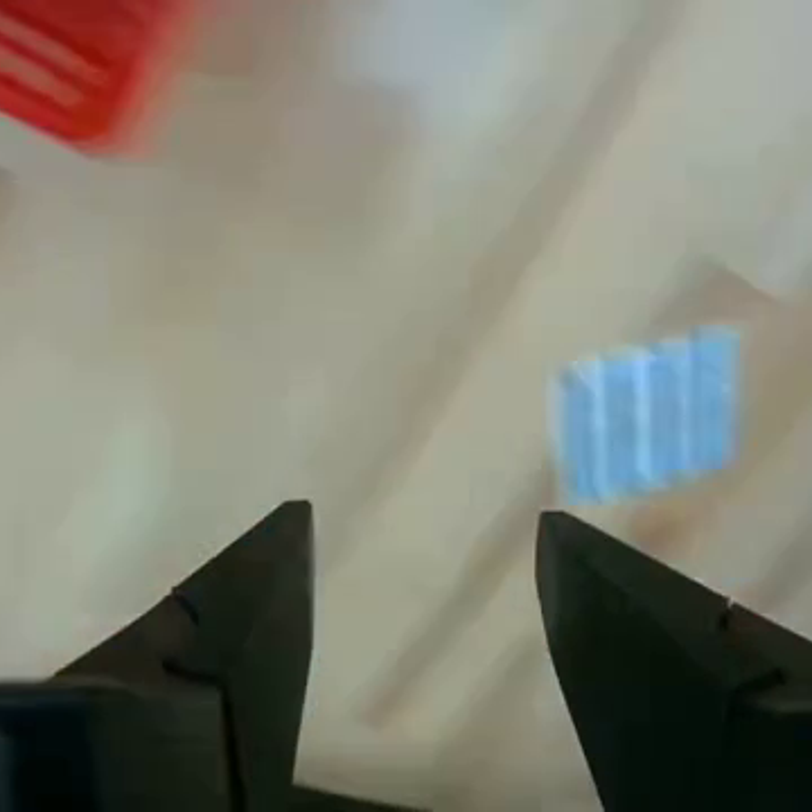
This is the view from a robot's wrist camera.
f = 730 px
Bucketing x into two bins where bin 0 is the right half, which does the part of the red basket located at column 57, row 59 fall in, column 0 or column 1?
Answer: Column 1.
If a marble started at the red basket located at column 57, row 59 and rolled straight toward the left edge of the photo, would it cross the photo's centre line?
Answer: No.
